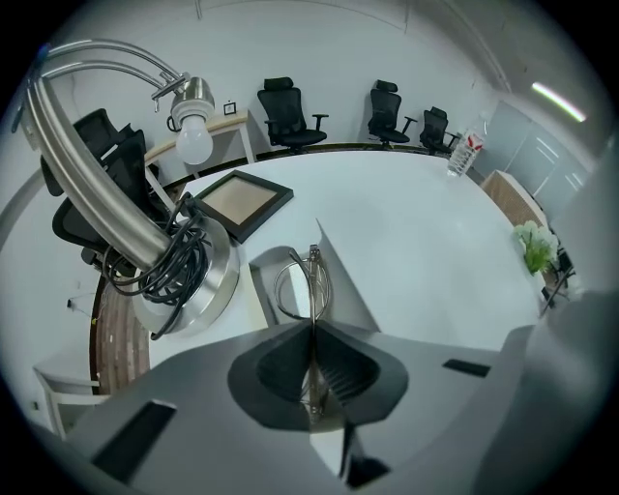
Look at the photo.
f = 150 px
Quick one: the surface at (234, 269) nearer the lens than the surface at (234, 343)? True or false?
false
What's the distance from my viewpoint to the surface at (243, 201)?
209 mm
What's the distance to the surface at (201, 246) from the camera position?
137 mm
